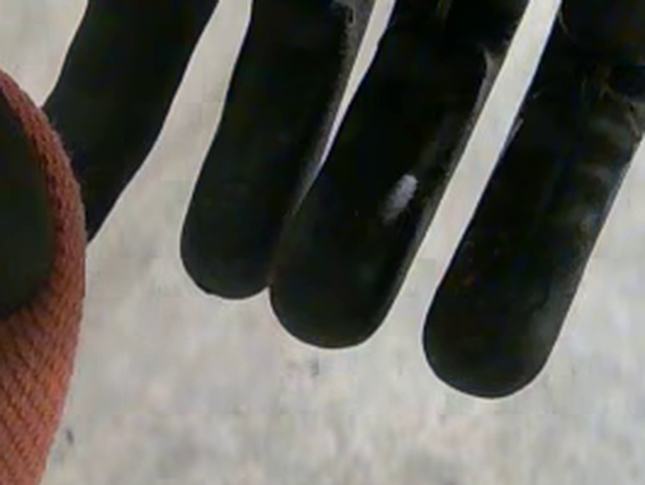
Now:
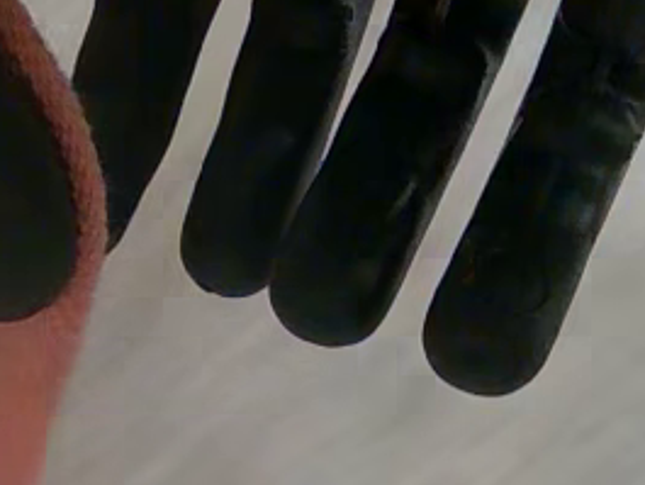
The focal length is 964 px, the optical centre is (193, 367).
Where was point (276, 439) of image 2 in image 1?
out of view
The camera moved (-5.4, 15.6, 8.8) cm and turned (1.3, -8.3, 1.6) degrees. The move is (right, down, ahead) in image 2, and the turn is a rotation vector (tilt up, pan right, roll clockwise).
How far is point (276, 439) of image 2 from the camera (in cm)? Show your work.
In image 1: out of view, so can't triangulate
Estimated depth ≈ 58.3 cm
